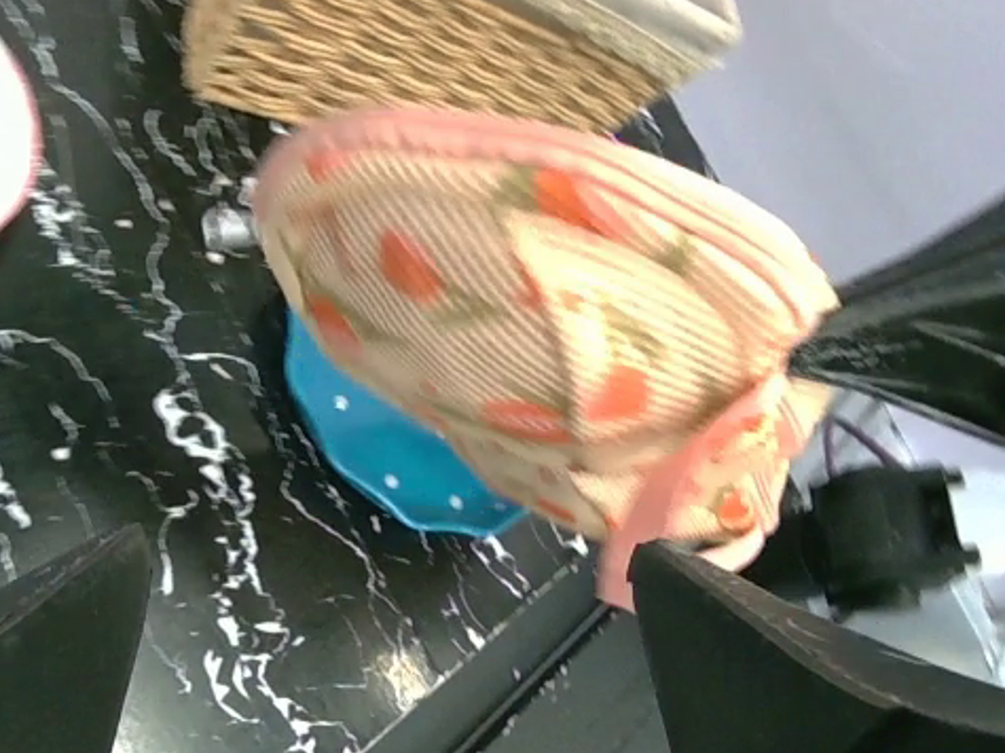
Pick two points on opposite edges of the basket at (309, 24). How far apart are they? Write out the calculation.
True span: about 30.0 cm
Edge pixels: (185, 30), (737, 30)
Apparent span = 737 - 185 = 552 px
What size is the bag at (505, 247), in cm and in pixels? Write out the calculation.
True span: about 15.9 cm
Edge pixels: (354, 115), (781, 488)
Apparent span = sqrt((781 - 354)^2 + (488 - 115)^2) = 567 px
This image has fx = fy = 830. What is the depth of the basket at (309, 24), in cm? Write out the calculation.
Distance from the camera = focal length * true span / apparent span = 830 * 30.0 / 552 = 45.1 cm
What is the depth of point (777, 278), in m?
0.180
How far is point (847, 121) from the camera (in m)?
0.694
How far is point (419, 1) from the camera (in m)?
0.407
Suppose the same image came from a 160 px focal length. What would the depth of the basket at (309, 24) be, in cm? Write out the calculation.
Distance from the camera = focal length * true span / apparent span = 160 * 30.0 / 552 = 8.7 cm
